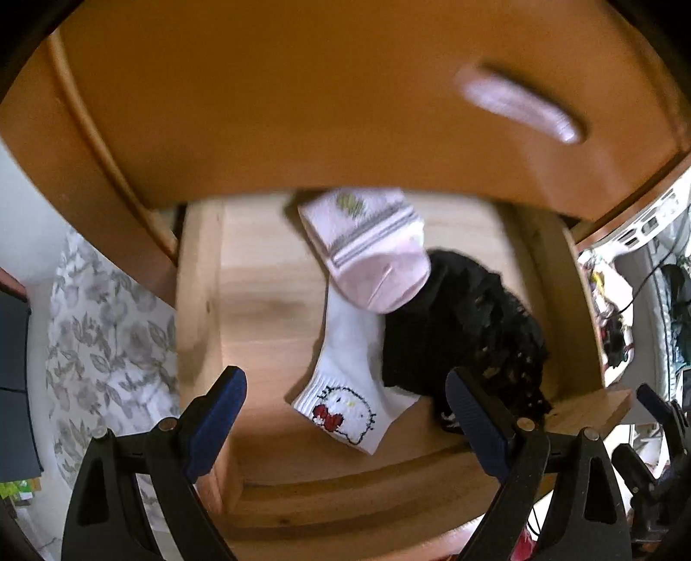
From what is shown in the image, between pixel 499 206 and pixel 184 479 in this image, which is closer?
pixel 184 479

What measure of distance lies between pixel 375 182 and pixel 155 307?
14.93 inches

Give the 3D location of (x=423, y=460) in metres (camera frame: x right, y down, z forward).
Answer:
(0.066, 0.138, 0.182)

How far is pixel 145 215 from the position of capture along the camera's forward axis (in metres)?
0.099

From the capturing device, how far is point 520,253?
0.848 ft

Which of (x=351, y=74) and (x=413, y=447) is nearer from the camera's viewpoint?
(x=351, y=74)

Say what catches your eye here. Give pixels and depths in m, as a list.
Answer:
- open drawer [202,327]: 0.144 m

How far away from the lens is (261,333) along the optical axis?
7.42 inches

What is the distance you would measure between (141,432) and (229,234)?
33.7 cm

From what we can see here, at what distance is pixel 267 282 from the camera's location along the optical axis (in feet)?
0.658

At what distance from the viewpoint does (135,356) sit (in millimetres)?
302

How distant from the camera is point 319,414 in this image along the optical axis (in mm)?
168

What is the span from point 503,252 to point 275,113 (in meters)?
0.272

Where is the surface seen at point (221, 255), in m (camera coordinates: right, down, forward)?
(-0.102, -0.033, 0.200)

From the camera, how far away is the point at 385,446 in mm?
181

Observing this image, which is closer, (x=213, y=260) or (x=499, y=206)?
(x=213, y=260)

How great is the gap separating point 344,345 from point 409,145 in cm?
13.9

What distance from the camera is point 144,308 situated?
0.325m
